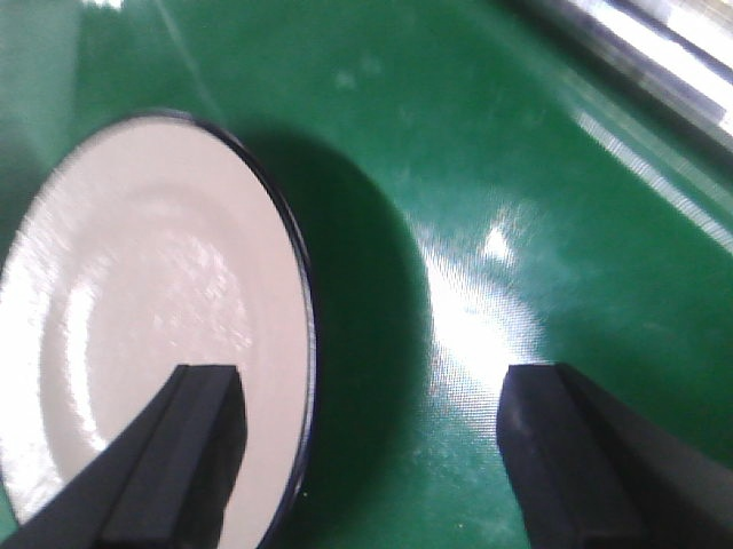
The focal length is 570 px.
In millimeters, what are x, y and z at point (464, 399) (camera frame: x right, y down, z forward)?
(36, 52, 210)

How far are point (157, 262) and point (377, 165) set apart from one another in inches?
4.76

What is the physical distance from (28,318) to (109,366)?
0.06 m

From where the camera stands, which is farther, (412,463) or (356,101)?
(356,101)

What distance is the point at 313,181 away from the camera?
0.25m

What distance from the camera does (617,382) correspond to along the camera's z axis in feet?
0.60

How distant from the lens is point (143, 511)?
71 mm

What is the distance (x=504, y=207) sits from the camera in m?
0.21

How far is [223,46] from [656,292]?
0.23m

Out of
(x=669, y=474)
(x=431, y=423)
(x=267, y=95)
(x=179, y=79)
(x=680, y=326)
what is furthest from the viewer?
(x=179, y=79)

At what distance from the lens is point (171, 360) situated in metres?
0.27

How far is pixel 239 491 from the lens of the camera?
0.23 meters

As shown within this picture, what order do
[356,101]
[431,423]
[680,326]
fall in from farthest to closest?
[356,101] > [431,423] > [680,326]

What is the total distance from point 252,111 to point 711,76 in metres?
0.19

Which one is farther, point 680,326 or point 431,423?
point 431,423

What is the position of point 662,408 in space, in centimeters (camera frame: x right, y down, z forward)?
(9.0, 4.6, 17.4)

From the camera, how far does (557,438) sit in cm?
8.6

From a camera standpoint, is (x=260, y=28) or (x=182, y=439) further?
(x=260, y=28)

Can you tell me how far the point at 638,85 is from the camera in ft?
0.61

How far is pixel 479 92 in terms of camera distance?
0.22 meters

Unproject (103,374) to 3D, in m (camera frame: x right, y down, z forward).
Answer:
(-0.134, 0.059, 0.291)

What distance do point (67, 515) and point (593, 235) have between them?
0.554 ft

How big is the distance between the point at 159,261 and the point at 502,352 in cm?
16.9
